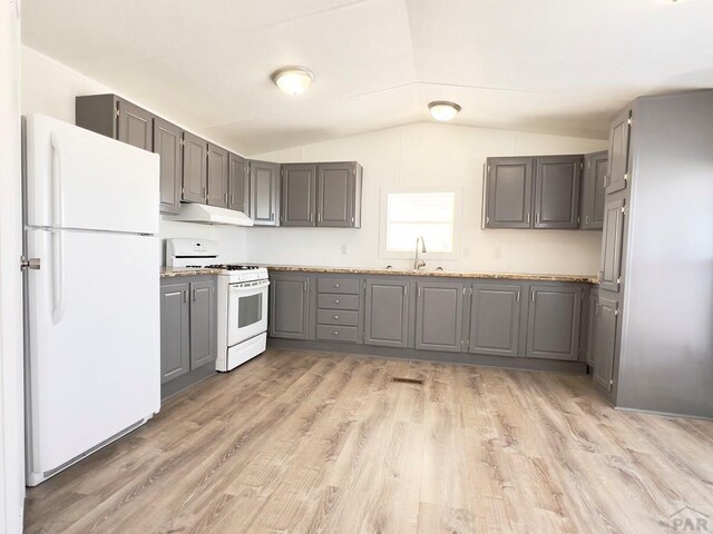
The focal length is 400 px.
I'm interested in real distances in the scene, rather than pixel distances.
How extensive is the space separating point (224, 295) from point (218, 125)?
1708 mm

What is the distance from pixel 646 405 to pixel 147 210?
3758 mm

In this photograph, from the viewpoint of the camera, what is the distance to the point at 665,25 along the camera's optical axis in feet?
7.31

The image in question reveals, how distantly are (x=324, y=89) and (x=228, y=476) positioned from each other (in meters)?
3.01

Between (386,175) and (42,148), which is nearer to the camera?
(42,148)

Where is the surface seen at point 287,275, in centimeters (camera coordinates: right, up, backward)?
(-77, -9, -448)

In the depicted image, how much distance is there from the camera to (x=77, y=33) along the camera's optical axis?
2.33 m

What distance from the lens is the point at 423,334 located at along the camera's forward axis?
423 centimetres

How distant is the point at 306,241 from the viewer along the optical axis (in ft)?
16.6

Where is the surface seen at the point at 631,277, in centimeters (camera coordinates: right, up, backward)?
(207, -8, -299)

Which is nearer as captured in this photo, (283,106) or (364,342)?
(283,106)

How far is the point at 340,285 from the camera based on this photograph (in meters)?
4.38

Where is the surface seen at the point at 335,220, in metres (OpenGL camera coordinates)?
(-0.24, 0.54, -4.61)

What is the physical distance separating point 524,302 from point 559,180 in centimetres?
130

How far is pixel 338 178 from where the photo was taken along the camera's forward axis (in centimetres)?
458

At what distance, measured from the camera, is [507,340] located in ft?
13.2

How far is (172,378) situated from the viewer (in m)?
2.97

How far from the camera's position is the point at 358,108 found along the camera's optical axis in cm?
398

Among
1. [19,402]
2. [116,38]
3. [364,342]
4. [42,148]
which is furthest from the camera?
[364,342]

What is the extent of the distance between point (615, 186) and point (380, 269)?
2304 mm

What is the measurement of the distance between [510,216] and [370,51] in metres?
2.25

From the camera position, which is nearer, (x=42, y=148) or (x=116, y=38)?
(x=42, y=148)

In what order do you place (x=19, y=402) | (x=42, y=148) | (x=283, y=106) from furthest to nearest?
(x=283, y=106) → (x=42, y=148) → (x=19, y=402)
